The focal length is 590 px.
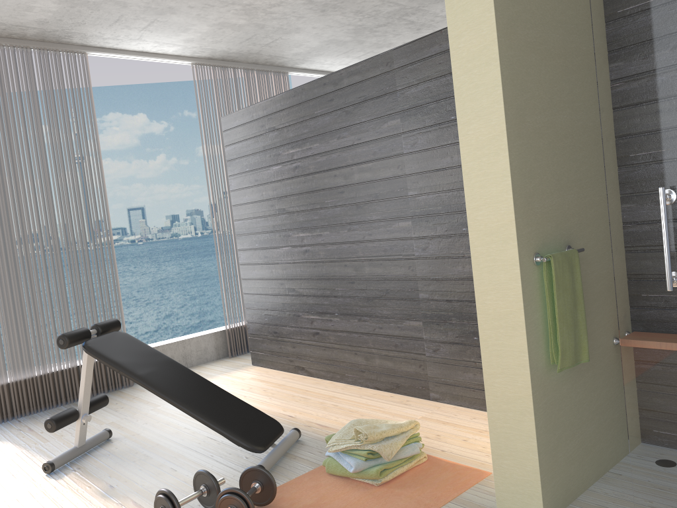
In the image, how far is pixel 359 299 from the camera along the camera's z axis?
397cm

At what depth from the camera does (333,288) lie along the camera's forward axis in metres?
4.16

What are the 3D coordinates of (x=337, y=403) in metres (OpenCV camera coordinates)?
(-0.01, 0.96, 3.78)

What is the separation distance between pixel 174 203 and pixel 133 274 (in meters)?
4.59

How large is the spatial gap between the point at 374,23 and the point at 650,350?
3.90 meters

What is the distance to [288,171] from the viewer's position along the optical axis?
437 centimetres

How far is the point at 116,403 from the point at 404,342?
88.9 inches

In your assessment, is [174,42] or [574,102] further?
[174,42]

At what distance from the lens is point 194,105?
33060 millimetres

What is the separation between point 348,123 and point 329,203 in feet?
1.88

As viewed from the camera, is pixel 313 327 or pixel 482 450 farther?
pixel 313 327

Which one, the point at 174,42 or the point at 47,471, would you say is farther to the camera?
the point at 174,42

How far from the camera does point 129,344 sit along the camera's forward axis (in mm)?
3274

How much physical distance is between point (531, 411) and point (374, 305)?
1.85 metres

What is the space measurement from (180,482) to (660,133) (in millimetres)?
2517

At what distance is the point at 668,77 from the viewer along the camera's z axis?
5.43 feet

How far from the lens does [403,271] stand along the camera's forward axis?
3646 mm

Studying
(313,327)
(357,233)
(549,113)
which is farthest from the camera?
(313,327)

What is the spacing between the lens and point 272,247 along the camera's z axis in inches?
183

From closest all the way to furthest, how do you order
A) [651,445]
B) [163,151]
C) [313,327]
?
[651,445]
[313,327]
[163,151]

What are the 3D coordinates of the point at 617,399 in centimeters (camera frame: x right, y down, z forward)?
(121, 63, 254)

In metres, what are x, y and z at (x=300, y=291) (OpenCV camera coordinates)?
(-0.29, 0.28, 4.45)

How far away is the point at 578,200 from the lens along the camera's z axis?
2.35m
